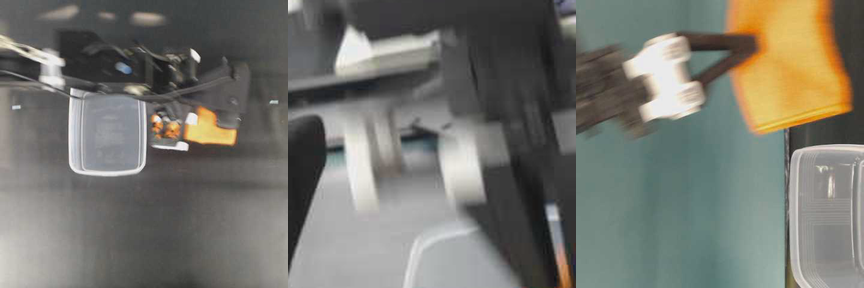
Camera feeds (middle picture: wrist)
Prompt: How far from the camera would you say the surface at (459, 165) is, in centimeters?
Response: 30.5

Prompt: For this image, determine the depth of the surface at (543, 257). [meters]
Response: 0.297

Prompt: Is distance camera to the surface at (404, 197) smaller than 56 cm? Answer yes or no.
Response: No.

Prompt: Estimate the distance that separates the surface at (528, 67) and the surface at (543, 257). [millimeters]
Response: 64

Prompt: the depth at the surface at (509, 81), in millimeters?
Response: 304

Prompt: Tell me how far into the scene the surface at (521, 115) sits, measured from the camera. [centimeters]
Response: 30.4

